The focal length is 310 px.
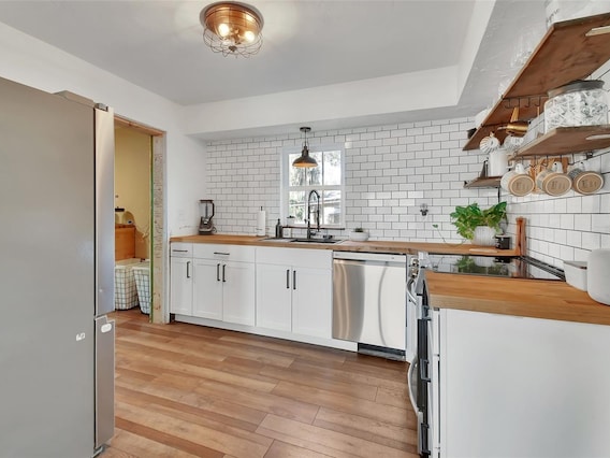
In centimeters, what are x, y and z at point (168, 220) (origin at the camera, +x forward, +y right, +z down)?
(336, -150, -9)

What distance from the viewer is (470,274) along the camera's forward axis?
1.41 meters

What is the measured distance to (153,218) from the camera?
3394 mm

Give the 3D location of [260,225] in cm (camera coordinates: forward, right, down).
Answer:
(359, -52, -4)

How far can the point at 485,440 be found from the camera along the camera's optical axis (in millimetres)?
1024

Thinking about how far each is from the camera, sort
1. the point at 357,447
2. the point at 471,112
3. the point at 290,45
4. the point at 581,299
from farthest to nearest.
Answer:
the point at 471,112 → the point at 290,45 → the point at 357,447 → the point at 581,299

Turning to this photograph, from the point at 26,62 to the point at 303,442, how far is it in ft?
9.84

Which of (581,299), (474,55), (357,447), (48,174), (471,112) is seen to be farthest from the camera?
(471,112)

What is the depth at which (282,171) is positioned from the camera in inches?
142

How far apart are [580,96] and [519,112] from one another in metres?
0.76

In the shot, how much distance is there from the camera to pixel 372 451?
1573 millimetres

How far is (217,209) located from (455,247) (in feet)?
9.00

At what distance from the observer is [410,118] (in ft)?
9.61

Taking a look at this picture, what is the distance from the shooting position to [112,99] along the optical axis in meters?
2.71

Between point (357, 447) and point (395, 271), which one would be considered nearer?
point (357, 447)

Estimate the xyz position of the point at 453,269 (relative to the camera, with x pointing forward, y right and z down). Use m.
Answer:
(1.56, 0.74, 0.20)

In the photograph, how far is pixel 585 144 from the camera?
1.20 meters

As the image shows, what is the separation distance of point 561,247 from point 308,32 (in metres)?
1.97

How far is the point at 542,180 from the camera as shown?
141 cm

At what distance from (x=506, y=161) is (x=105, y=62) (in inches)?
122

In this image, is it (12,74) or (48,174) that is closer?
(48,174)

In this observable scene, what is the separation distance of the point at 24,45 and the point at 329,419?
3.15 m

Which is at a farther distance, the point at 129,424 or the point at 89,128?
the point at 129,424
